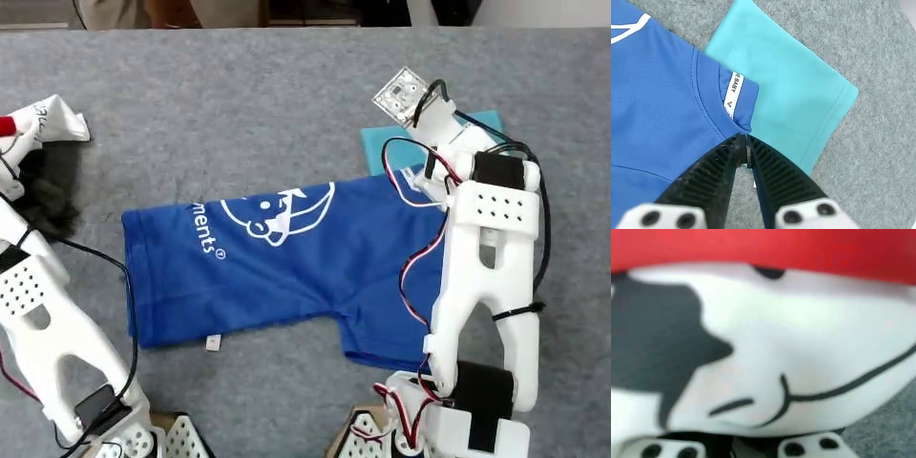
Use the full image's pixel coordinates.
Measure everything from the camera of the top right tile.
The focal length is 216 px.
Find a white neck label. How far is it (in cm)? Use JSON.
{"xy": [732, 93], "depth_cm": 18.7}
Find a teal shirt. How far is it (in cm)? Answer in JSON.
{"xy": [787, 95], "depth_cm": 23.7}
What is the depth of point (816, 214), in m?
0.076
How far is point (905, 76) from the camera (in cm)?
34.7
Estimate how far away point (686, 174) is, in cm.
9.7
